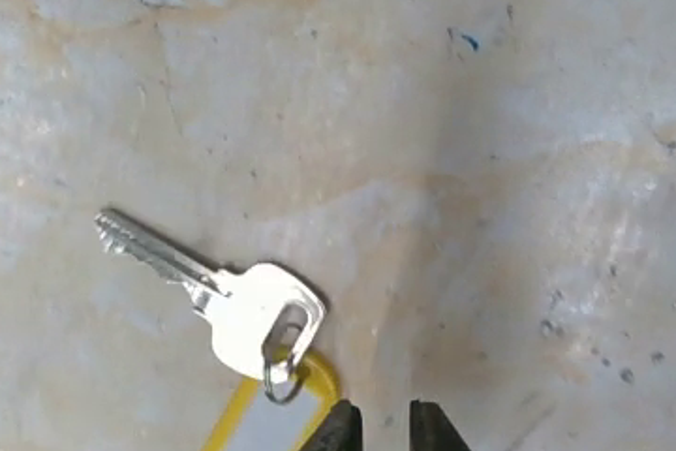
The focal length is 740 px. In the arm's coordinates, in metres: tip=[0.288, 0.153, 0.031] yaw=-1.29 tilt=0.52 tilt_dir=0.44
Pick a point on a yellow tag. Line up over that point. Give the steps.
Yellow tag: at (260, 433)
Spot straight below the gripper: (397, 373)
Gap right in the picture ≈ -0.033 m
Gap up in the picture ≈ -0.017 m
Picture right, in the arm's axes = (cos(yaw), sin(yaw)) = (cos(-1.29), sin(-1.29)) = (0.277, -0.961)
Picture up, in the arm's axes = (-sin(yaw), cos(yaw)) = (0.961, 0.277)
Move = gap right × picture right + gap up × picture up = -0.033 × (0.277, -0.961) + (-0.017) × (0.961, 0.277) = (-0.025, 0.027) m
Goal = tip + move = (0.288, 0.153) + (-0.025, 0.027) = (0.263, 0.180) m
Distance to move = √((-0.025)² + 0.027²) = 0.037 m
Lined up before moving (within 0.02 m)? 0.037 ≥ 0.02, so no
